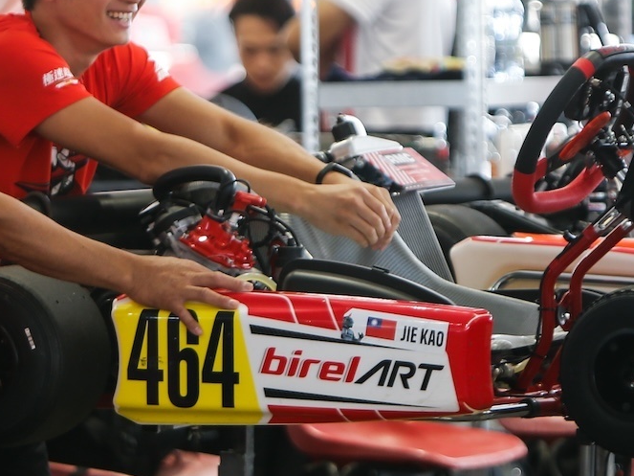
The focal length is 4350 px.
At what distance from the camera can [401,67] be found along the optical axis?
12.8 m

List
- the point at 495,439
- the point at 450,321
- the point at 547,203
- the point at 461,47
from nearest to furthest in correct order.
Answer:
the point at 450,321 → the point at 547,203 → the point at 495,439 → the point at 461,47

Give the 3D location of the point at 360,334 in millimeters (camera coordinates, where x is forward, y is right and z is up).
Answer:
(6478, 65, -144)

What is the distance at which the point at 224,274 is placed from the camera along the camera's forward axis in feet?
22.0

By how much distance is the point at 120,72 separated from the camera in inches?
309

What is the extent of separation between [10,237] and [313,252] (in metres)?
2.01

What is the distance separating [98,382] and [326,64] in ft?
21.0

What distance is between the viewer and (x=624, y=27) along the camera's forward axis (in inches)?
585

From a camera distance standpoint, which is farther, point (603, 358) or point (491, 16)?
point (491, 16)

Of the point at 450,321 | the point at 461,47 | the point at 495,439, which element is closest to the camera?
the point at 450,321

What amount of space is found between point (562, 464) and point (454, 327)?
550 cm

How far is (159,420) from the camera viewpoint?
21.8ft

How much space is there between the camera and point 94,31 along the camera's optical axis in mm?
7255

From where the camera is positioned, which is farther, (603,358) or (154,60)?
(154,60)

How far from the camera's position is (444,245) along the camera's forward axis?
933 centimetres

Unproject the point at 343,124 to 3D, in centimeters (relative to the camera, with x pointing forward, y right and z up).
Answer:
(840, 5, 22)

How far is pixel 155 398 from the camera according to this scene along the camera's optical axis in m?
6.60

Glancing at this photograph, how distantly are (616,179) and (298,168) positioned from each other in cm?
71

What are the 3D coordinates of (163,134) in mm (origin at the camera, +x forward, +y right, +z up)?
(7189, -254, 170)

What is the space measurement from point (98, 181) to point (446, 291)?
329cm

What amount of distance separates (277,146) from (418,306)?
142 centimetres

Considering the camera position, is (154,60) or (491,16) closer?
(154,60)

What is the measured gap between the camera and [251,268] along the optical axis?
710 centimetres
